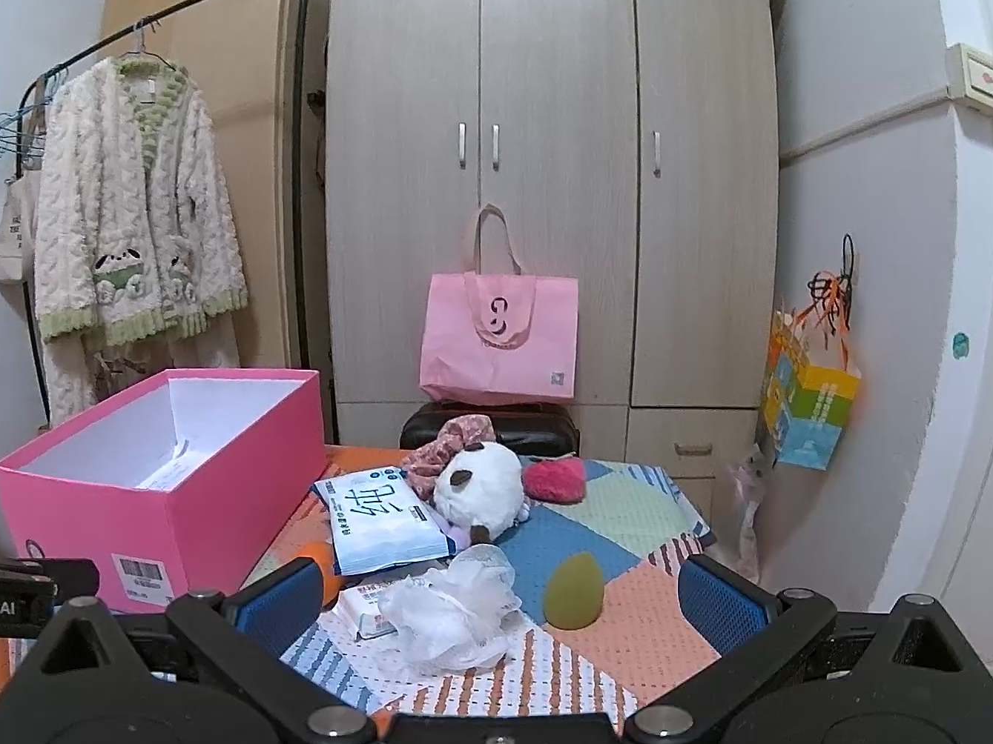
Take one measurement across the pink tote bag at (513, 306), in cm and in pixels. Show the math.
Physical size ≈ 30.9 cm
Opposite edges: (428, 301), (577, 310)
Apparent size = sqrt((577 - 428)^2 + (310 - 301)^2) = 149 px
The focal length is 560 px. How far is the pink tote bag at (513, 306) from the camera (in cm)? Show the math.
Distance = focal length * physical size / apparent size = 560 * 30.9 / 149 = 116.1 cm
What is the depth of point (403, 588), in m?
0.333
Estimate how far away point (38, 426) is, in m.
1.257
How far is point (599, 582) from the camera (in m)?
0.353
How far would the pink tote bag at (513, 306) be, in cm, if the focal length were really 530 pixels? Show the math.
Distance = focal length * physical size / apparent size = 530 * 30.9 / 149 = 109.9 cm
